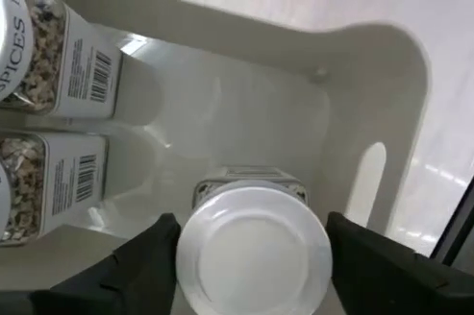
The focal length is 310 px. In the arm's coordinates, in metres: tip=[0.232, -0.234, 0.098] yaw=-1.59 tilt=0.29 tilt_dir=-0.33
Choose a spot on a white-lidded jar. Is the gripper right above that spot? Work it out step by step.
White-lidded jar: at (254, 257)
Spot straight below the gripper: (250, 229)
Offset right in the image ~ -0.003 m
Offset up in the image ~ -0.002 m
Image right, in the arm's axes = (cos(yaw), sin(yaw)) = (cos(-1.59), sin(-1.59)) = (-0.019, -1.000)
Image up, in the arm's axes = (-sin(yaw), cos(yaw)) = (1.000, -0.019)
Move = offset right * image right + offset up * image up = -0.003 * (-0.019, -1.000) + (-0.002) * (1.000, -0.019) = (-0.002, 0.003) m
Goal = tip + move = (0.232, -0.234) + (-0.002, 0.003) = (0.230, -0.231) m
Distance to move = sqrt((-0.002)**2 + 0.003**2) = 0.004 m
Lined up (within 0.02 m)? 0.004 < 0.02, so yes
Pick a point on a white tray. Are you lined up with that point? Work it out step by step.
White tray: at (373, 106)
Spot straight below the gripper: (250, 229)
Offset right in the image ~ 0.063 m
Offset up in the image ~ 0.049 m
Image right, in the arm's axes = (cos(yaw), sin(yaw)) = (cos(-1.59), sin(-1.59)) = (-0.019, -1.000)
Image up, in the arm's axes = (-sin(yaw), cos(yaw)) = (1.000, -0.019)
Move = offset right * image right + offset up * image up = 0.063 * (-0.019, -1.000) + 0.049 * (1.000, -0.019) = (0.048, -0.064) m
Goal = tip + move = (0.232, -0.234) + (0.048, -0.064) = (0.280, -0.298) m
Distance to move = sqrt(0.048**2 + (-0.064)**2) = 0.080 m
Lined up (within 0.02 m)? 0.080 >= 0.02, so no
